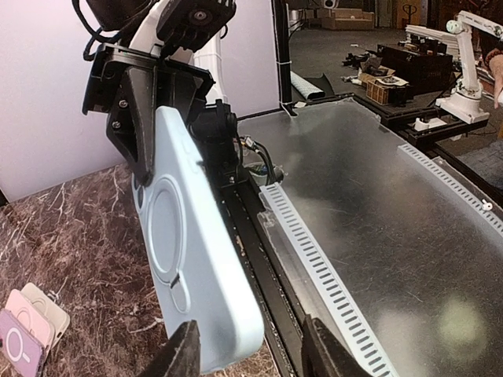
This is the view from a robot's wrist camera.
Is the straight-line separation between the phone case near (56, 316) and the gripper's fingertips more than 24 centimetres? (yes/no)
Yes
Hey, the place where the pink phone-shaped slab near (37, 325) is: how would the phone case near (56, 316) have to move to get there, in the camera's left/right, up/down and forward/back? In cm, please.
1.8 centimetres to the left, 0.6 centimetres down and 3.5 centimetres back
